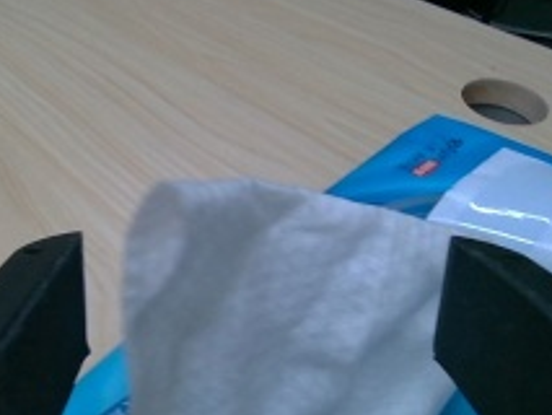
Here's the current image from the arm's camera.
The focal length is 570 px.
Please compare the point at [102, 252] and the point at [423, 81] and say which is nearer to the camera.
The point at [102, 252].
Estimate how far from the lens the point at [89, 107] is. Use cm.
32 cm.
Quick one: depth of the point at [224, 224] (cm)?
10 cm.
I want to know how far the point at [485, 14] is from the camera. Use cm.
174 cm.
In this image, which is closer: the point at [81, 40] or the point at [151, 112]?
The point at [151, 112].
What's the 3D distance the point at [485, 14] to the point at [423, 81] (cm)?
154 cm.
